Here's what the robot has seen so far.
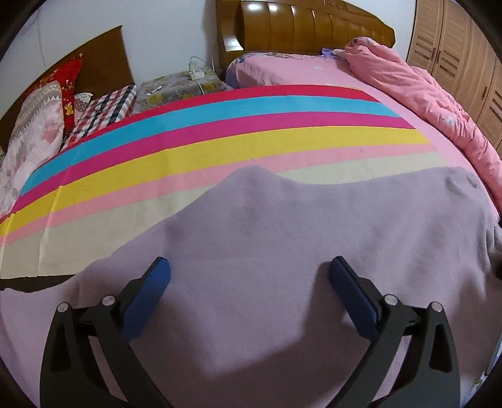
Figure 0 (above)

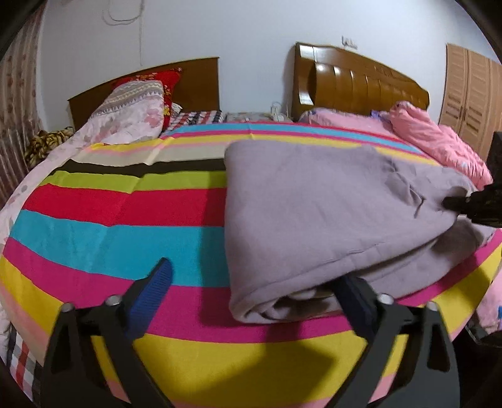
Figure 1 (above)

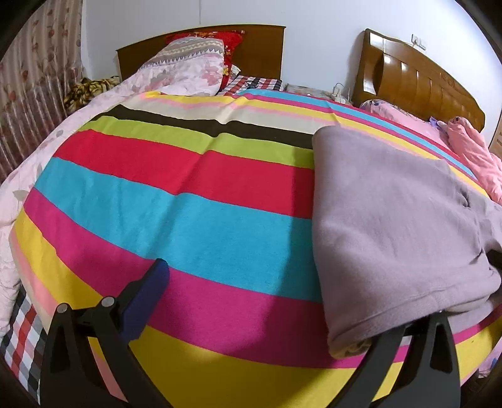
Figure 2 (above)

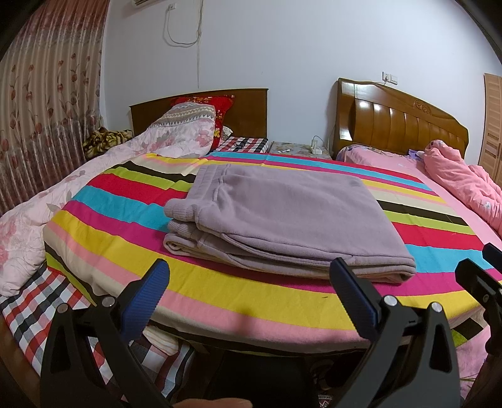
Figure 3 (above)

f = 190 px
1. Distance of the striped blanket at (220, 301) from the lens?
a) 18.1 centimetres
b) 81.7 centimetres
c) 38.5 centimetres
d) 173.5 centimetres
a
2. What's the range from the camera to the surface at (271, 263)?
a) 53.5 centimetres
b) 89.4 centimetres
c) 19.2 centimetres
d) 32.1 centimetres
c
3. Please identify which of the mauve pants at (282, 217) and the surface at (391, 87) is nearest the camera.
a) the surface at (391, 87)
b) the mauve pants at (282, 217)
b
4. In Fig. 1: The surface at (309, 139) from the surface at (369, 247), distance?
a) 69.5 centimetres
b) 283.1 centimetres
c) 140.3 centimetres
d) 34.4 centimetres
d
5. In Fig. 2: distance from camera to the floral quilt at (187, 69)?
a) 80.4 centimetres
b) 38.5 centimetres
a
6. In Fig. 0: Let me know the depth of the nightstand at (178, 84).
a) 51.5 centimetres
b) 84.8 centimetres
b
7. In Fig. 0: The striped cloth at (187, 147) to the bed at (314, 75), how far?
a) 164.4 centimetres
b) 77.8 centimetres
b
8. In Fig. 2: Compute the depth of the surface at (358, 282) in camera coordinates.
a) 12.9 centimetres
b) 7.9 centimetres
b
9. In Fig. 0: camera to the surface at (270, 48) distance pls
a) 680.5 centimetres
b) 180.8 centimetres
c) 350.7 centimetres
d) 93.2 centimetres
d
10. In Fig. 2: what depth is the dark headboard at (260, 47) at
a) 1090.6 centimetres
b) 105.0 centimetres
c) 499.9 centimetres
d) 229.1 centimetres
b
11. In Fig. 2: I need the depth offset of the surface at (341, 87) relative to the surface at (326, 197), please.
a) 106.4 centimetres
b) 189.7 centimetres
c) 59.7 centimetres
a
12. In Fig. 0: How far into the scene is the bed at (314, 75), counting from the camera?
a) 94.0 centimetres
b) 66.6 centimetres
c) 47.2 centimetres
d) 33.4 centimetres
b
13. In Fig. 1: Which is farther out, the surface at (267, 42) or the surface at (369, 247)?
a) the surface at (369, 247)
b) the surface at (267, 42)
b
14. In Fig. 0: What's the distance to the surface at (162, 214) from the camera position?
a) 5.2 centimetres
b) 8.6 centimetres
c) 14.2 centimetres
c
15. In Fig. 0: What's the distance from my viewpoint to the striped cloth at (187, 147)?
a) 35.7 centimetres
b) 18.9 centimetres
b
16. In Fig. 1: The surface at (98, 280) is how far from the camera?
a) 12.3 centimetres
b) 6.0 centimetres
a
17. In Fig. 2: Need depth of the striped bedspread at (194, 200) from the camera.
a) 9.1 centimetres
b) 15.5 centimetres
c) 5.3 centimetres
b
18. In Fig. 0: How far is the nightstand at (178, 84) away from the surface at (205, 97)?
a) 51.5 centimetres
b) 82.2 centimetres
b
